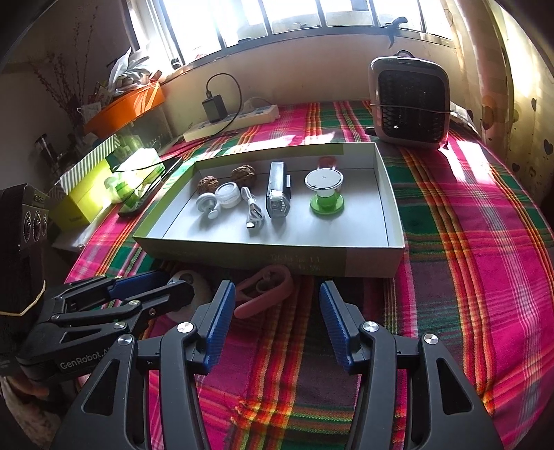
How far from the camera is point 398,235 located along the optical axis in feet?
0.406

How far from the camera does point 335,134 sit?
31.5cm

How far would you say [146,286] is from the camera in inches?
6.27

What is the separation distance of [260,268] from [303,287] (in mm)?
36

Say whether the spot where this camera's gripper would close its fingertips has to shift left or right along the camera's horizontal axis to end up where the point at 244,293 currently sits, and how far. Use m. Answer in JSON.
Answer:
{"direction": "left", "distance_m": 0.023}

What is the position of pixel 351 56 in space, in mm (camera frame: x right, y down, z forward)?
(192, -440, 371)

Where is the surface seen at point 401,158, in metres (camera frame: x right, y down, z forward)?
(0.168, -0.098, 0.236)

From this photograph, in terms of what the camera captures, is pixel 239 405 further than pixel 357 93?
No

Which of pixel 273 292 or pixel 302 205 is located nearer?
pixel 273 292

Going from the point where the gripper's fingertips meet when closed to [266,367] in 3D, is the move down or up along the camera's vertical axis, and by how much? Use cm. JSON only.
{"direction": "down", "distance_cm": 5.0}

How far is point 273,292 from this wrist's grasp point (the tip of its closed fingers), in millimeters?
9

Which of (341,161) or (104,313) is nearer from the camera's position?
(104,313)

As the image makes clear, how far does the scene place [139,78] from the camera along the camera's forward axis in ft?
1.204

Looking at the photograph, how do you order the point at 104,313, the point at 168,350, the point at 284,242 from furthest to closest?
the point at 284,242 > the point at 104,313 > the point at 168,350

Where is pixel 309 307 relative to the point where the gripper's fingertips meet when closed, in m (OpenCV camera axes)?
(0.023, 0.016, 0.012)

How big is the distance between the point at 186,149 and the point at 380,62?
440mm

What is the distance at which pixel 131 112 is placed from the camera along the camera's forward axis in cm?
40.0

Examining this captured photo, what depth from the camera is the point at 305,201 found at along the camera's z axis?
0.698 ft

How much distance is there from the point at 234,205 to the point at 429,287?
0.208 m

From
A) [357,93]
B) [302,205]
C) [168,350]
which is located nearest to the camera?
[168,350]

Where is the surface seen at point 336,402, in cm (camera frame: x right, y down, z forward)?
(3.6, 9.9, 9.1)

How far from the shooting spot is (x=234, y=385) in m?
0.111

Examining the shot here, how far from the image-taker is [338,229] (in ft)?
0.586

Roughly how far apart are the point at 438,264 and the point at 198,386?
0.200m

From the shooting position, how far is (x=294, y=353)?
120mm

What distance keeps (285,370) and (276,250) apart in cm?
7.9

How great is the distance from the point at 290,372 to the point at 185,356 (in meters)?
0.078
